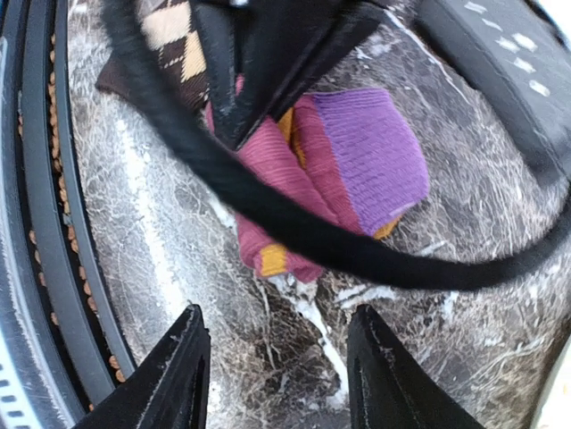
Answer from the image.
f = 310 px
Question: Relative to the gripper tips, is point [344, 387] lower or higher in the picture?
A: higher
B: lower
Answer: B

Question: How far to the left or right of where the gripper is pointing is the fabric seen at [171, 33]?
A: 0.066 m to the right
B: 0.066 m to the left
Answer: B

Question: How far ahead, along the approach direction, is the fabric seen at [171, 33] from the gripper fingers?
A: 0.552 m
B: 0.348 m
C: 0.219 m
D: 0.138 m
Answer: D

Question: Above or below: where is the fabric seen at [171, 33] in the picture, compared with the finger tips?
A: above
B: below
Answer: A

